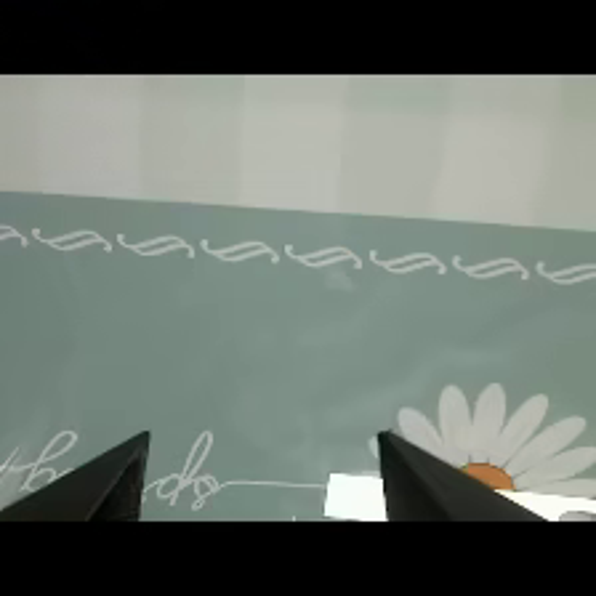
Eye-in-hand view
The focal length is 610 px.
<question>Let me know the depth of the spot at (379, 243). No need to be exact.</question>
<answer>approximately 27 cm</answer>
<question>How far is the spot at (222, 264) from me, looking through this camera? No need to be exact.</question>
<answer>approximately 27 cm</answer>
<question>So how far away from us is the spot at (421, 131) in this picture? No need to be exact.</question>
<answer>approximately 25 cm</answer>
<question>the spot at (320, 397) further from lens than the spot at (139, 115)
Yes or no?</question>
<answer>yes</answer>
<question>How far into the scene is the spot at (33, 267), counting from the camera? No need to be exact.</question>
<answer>approximately 27 cm</answer>
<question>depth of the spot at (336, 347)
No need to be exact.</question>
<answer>approximately 29 cm</answer>
